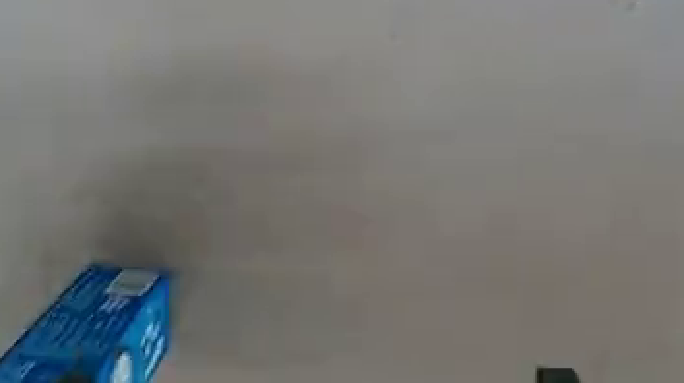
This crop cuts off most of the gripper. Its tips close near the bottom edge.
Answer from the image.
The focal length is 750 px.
how far to the blue box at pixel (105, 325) from the fingertips
[A] 11.9 in
[B] 17.3 in
[A] 11.9 in
